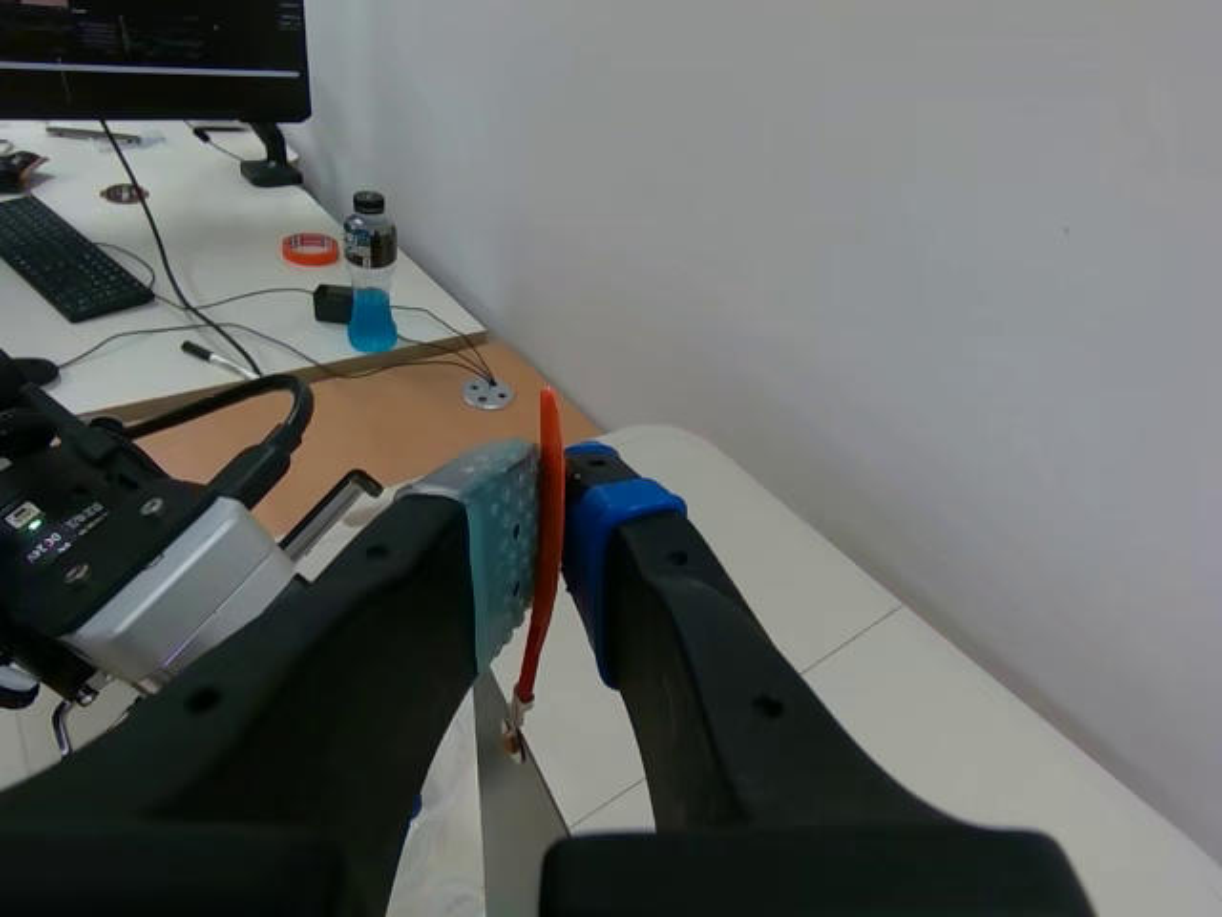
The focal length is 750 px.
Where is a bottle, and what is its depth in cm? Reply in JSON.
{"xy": [371, 239], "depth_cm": 99.0}
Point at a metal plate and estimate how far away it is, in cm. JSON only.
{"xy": [485, 396], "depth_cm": 107.0}
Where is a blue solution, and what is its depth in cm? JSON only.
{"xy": [371, 325], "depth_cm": 108.5}
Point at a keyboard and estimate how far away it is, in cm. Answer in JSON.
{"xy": [73, 276], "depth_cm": 108.7}
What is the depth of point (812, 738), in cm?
6.2
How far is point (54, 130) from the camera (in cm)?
152.8
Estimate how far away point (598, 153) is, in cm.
90.7
